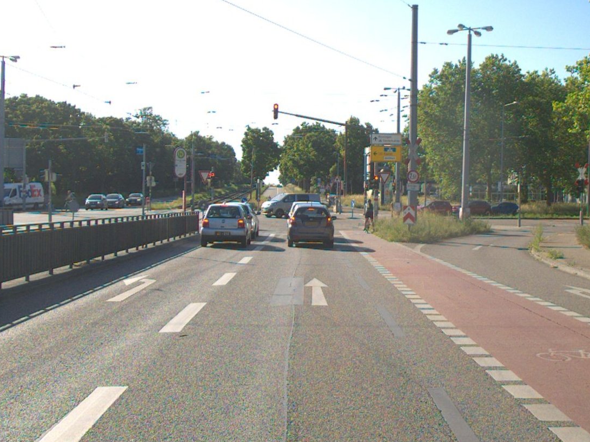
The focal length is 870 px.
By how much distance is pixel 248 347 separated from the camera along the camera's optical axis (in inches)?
376

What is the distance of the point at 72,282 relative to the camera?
54.8 feet

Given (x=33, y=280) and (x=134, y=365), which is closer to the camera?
(x=134, y=365)

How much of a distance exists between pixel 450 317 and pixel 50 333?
17.9 ft

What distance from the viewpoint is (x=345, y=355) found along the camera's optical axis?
29.8ft

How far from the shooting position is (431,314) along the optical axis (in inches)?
499

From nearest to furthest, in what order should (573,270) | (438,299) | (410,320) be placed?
(410,320) → (438,299) → (573,270)

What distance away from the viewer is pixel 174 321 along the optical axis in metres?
11.4

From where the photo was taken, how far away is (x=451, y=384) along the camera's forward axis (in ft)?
25.3

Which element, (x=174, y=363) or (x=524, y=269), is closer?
(x=174, y=363)

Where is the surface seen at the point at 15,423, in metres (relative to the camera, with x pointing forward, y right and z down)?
(6.29, -1.98, 1.37)

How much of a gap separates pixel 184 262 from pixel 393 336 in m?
12.6

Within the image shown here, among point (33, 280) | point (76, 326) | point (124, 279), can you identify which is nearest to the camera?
point (76, 326)

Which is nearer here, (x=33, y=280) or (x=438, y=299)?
(x=438, y=299)

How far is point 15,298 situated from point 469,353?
7.53m

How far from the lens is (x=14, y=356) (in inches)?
352

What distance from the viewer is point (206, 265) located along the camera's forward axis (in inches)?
858

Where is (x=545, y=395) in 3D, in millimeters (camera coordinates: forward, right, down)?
(7375, 2135, 1413)

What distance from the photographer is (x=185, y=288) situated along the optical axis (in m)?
15.9

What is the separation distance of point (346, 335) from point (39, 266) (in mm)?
7595

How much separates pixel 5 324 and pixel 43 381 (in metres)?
3.78

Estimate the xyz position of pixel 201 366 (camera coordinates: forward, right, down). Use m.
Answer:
(8.40, -0.88, 1.32)

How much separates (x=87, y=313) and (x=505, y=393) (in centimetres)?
680
